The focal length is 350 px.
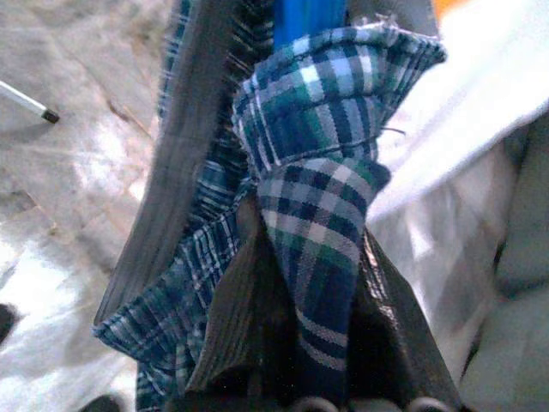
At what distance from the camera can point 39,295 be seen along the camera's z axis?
2.199ft

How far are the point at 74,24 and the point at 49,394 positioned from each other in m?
0.93

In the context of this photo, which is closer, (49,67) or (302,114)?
(302,114)

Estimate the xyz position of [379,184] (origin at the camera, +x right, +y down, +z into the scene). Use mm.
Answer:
(20, -3, 66)

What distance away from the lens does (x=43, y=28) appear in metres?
0.94

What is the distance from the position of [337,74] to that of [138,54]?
3.644 feet

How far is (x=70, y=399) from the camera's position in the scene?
2.039ft

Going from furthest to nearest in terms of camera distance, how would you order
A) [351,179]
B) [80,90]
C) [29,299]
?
[80,90] > [29,299] > [351,179]

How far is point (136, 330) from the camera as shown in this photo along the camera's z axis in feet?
0.39

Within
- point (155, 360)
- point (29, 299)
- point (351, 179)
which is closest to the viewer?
point (351, 179)

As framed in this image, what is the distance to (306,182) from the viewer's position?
0.207ft

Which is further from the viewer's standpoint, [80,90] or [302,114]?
[80,90]

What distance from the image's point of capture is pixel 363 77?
0.221 feet

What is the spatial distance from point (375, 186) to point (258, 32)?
0.07 metres

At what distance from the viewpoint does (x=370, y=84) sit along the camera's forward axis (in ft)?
0.22

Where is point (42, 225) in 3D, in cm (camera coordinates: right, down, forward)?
(-48.8, 4.7, 72.9)

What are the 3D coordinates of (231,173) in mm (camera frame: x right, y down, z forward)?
(-16, -10, 122)

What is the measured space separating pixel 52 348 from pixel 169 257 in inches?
27.02

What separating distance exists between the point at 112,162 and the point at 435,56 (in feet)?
2.90

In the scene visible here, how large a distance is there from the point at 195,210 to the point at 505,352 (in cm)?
95.4

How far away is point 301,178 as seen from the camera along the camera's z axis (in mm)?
64

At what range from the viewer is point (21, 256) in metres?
0.69

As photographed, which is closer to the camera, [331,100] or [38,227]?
[331,100]
